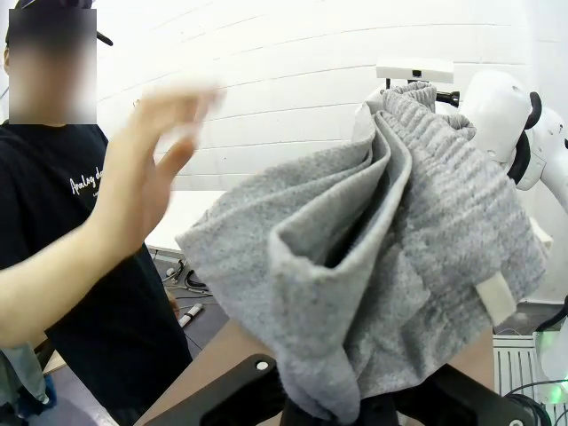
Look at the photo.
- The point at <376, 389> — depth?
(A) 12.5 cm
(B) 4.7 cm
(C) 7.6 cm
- (C)
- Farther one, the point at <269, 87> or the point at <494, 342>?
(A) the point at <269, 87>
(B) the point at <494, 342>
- (A)
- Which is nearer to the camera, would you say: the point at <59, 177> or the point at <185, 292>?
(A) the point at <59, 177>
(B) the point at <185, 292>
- (A)
